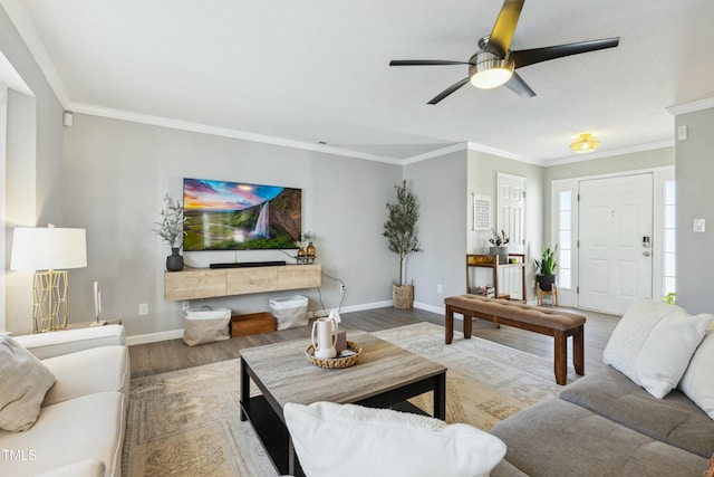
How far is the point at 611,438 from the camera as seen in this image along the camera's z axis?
1.21m

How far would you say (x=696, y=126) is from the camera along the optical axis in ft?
10.6

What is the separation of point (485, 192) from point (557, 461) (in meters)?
4.13

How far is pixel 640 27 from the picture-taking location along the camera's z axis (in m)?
2.04

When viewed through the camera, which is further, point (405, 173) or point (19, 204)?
point (405, 173)

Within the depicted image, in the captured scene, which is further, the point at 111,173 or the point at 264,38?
the point at 111,173

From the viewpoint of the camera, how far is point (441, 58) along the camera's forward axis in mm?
2447

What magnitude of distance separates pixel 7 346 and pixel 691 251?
16.7 feet

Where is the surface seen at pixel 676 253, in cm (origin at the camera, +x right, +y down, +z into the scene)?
(324, 15, 337)

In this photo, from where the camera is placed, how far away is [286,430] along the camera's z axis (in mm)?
1779

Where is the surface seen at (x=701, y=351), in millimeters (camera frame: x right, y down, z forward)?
(1519, 497, 1466)

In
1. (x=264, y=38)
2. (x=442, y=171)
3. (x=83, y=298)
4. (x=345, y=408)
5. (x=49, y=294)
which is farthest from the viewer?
(x=442, y=171)

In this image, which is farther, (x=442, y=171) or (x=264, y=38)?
(x=442, y=171)

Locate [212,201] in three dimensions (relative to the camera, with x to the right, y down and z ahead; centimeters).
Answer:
(-168, -43, 386)

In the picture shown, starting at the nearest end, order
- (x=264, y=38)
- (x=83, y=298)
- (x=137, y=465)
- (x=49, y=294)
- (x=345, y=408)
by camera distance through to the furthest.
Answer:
(x=345, y=408) → (x=137, y=465) → (x=264, y=38) → (x=49, y=294) → (x=83, y=298)

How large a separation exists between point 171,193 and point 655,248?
20.5ft

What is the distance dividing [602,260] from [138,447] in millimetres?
5998

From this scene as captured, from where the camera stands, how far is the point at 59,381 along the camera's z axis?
1547 mm

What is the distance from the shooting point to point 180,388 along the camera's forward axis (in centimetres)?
250

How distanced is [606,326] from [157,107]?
229 inches

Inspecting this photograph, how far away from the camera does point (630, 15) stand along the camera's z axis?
1930mm

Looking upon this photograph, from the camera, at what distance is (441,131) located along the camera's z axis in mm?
4062

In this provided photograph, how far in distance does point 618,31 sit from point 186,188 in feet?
13.0
